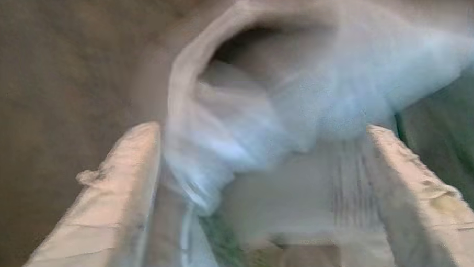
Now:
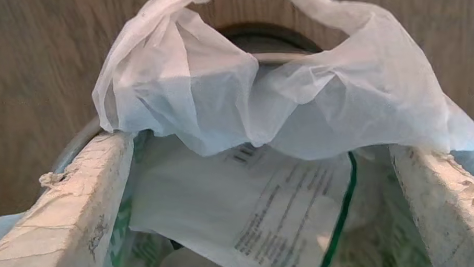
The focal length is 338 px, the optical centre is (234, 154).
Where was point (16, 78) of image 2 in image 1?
[18, 95]
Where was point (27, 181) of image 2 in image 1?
[32, 194]
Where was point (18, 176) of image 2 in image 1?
[23, 189]
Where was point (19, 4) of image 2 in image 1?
[20, 25]
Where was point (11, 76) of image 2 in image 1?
[14, 93]
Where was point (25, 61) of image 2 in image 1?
[27, 79]
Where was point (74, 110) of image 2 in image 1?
[77, 123]
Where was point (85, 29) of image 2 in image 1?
[85, 46]
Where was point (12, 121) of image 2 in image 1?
[15, 137]
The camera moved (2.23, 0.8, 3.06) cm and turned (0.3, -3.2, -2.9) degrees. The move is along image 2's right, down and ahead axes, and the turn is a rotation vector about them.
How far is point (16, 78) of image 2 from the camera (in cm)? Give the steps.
Same point in image 1: (18, 95)
Lens distortion: small
Corrected for the turn = (18, 95) rotated by (-0.3, 3.2, 2.9) degrees = (47, 89)
Disparity in x = 47 - 16 = 31 px
Pixels from centre = 47 - 234 = -187 px
Depth = (focal length × move right - pixels from centre × move ahead) / disparity = (338 × 2.23 - (-187) × 3.06) / 31 = (753.74 - (-572.22)) / 31 = 1325.96 / 31 = 42.8 cm
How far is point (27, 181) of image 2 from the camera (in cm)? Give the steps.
Same point in image 1: (32, 194)
Lens distortion: small
Corrected for the turn = (32, 194) rotated by (-0.3, 3.2, 2.9) degrees = (55, 185)
Disparity in x = 55 - 27 = 28 px
Pixels from centre = 55 - 234 = -179 px
Depth = (focal length × move right - pixels from centre × move ahead) / disparity = (338 × 2.23 - (-179) × 3.06) / 28 = (753.74 - (-547.74)) / 28 = 1301.48 / 28 = 46.5 cm
